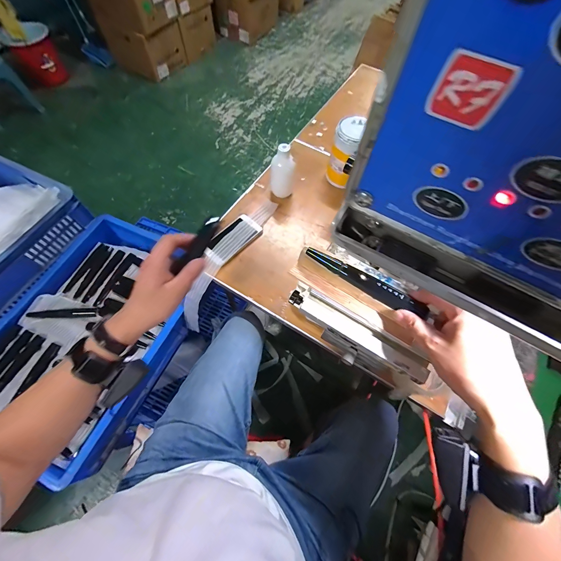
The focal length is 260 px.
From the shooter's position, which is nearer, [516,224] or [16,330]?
[516,224]

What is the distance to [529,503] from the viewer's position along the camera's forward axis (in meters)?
0.226

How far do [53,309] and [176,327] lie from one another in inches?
12.34

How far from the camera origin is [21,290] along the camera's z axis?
712 mm

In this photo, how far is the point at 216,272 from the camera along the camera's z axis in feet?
2.102

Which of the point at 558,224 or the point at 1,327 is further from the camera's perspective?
the point at 1,327

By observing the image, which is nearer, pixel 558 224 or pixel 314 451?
pixel 558 224

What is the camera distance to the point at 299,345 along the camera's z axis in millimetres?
1220

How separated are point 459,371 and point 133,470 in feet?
1.858

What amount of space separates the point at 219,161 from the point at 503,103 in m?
1.955

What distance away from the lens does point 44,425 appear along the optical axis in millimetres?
321

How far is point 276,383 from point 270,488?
646 mm

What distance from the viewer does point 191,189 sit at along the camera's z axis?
1.681 metres

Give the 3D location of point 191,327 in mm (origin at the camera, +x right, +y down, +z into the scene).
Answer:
(-250, 130, 743)

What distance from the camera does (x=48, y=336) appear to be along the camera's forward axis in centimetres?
67.8

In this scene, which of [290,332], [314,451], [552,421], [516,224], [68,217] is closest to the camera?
[516,224]

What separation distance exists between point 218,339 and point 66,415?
1.040 ft

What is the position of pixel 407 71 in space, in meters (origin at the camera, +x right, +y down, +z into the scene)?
(0.042, -0.069, 0.088)

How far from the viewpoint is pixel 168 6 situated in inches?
76.63

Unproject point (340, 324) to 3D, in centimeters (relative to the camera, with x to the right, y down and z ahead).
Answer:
(8.7, 6.4, 38.3)

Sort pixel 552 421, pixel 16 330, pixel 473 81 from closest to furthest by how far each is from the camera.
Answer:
pixel 473 81
pixel 552 421
pixel 16 330

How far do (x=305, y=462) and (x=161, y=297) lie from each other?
47.5cm

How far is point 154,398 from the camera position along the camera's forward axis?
110.1 cm
